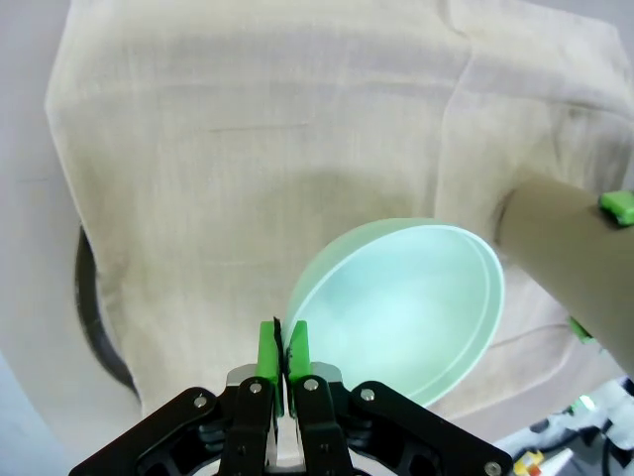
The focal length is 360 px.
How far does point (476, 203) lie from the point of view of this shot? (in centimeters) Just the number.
22.4
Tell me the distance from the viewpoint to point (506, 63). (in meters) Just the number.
0.185
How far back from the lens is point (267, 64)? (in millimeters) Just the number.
162
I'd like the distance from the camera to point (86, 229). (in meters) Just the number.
0.154
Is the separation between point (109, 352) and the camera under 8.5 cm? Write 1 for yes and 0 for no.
0
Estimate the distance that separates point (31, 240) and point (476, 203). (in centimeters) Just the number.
28.7
